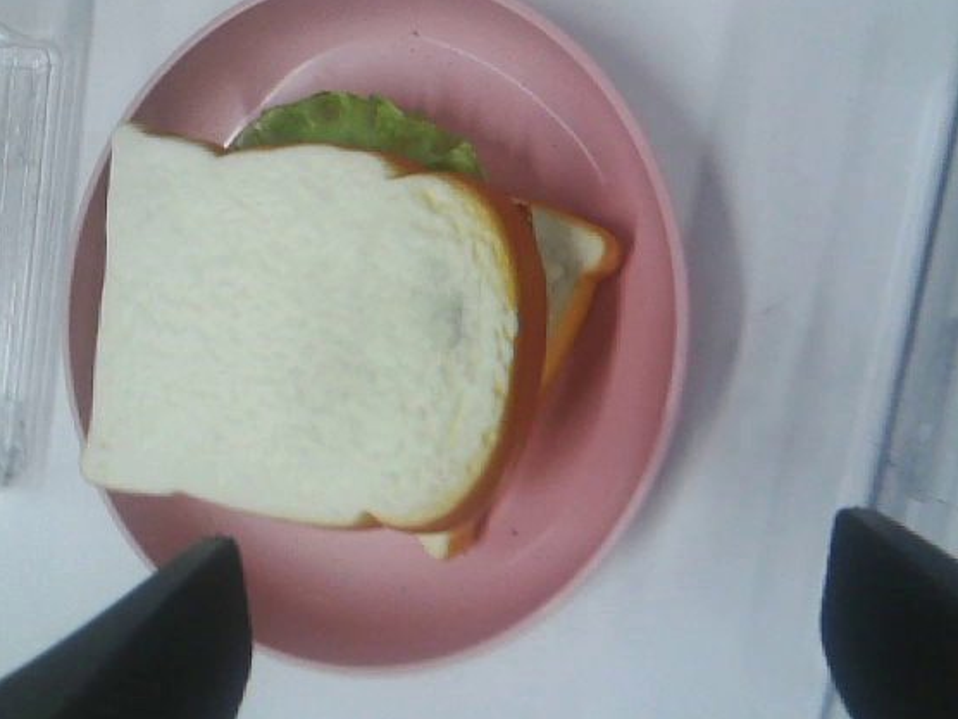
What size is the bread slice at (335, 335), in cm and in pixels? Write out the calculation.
Physical span ≈ 13.1 cm
Edges: (100, 313), (544, 356)
Span in pixels = sqrt((544 - 100)^2 + (356 - 313)^2) = 446 px
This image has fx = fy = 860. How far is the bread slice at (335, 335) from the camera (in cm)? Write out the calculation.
Distance from the camera = focal length * physical span / span in pixels = 860 * 13.1 / 446 = 25.3 cm
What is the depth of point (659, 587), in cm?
25.9
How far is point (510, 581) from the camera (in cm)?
25.8
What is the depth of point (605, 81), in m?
0.226
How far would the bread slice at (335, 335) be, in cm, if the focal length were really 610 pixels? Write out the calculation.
Distance from the camera = focal length * physical span / span in pixels = 610 * 13.1 / 446 = 17.9 cm
